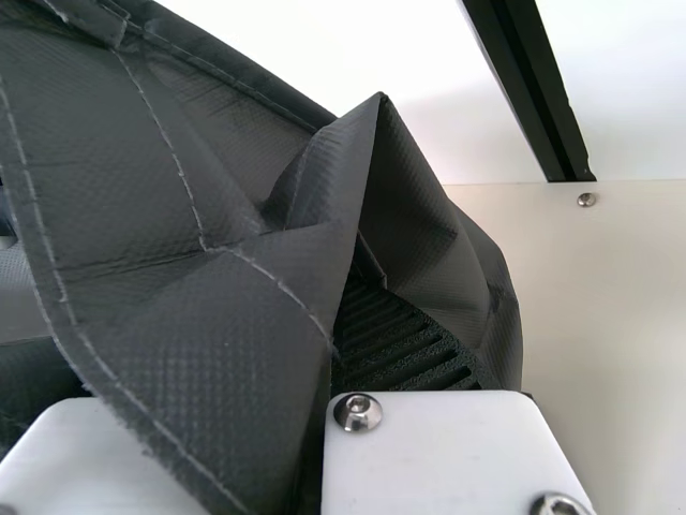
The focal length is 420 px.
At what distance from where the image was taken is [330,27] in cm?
31.5

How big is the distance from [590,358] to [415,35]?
0.254 meters

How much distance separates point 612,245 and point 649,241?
2.3 cm

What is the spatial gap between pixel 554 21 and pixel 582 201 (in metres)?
0.157

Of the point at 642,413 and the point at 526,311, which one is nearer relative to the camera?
the point at 642,413

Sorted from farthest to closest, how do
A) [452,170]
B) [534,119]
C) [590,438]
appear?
1. [452,170]
2. [534,119]
3. [590,438]

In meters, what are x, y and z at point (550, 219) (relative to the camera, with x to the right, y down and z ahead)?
(0.175, -0.032, 0.355)

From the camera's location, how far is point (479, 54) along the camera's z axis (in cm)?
28.3

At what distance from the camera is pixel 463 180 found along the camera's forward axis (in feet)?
1.405

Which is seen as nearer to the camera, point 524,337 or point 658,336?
point 658,336

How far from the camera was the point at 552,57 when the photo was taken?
26.2cm

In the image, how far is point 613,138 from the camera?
0.985 feet

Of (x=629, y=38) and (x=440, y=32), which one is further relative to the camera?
(x=440, y=32)

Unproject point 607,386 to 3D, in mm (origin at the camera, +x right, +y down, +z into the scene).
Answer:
(173, 85, 274)

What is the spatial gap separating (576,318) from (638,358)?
0.046 m

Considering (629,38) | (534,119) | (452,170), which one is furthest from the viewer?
(452,170)

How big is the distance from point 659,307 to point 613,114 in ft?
0.435

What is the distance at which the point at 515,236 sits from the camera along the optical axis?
36.8 cm

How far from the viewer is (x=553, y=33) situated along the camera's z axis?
0.249 metres

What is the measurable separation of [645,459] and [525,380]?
81mm

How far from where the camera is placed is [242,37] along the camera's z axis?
366mm

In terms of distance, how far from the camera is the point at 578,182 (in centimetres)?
35.5

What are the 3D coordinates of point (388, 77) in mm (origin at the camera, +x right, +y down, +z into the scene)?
(36, -145, 340)
